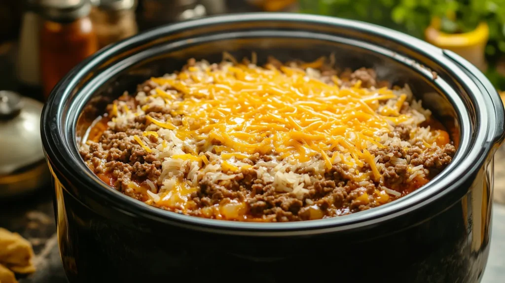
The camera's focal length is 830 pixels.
### How far into the scene is the yellow ceramic pot seen at (461, 42), counting from the camera?
About 36.0 inches

